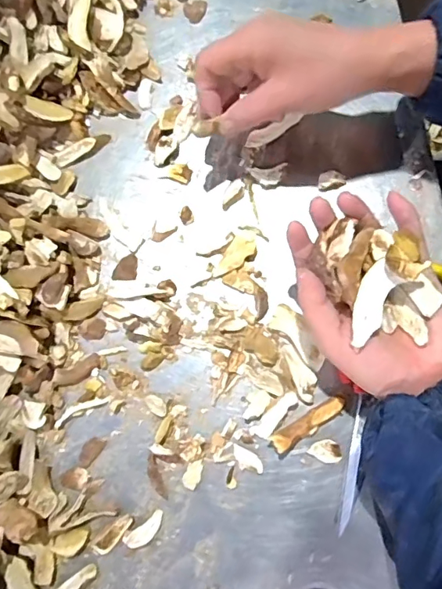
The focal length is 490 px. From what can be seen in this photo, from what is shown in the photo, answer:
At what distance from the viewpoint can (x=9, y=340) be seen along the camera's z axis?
0.35 m

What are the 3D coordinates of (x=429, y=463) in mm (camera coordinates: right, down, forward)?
(113, 92, 266)

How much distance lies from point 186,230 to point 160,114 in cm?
10.5

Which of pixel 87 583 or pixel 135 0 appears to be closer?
pixel 87 583

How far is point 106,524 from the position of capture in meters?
0.36

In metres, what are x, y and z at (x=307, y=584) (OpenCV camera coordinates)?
(0.060, 0.202, 0.340)

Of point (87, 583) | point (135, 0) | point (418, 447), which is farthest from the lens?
point (135, 0)

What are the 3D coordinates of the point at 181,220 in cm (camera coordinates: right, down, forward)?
(-3.2, -6.0, 40.0)

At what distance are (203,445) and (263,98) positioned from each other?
0.25 metres

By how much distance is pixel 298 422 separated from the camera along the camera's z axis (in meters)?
0.35

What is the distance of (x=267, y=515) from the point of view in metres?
0.35

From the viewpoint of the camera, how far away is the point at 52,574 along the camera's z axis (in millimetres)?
354

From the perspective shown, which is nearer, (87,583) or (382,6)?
(87,583)

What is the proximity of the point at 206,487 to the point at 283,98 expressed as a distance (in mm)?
279

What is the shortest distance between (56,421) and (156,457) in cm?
8.3

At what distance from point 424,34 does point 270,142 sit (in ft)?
0.44

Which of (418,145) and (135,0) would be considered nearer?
(418,145)

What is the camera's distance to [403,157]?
401 mm

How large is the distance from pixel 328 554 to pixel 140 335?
0.681ft

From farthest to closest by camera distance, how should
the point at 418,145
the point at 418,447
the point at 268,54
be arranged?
the point at 418,145 → the point at 268,54 → the point at 418,447

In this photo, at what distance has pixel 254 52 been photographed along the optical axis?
314 millimetres

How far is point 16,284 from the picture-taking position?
0.37 meters

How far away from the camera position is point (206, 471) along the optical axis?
1.185 feet
